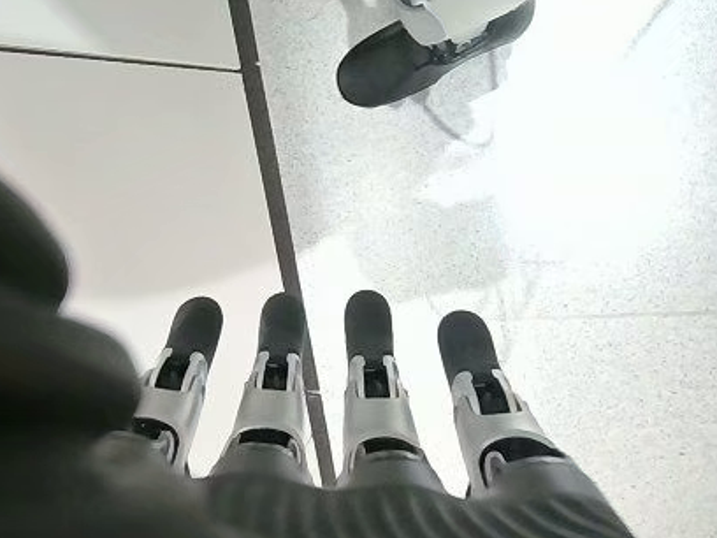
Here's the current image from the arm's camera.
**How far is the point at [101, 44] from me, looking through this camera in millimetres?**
340

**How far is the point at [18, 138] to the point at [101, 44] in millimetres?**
105

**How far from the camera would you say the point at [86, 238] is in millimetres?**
308

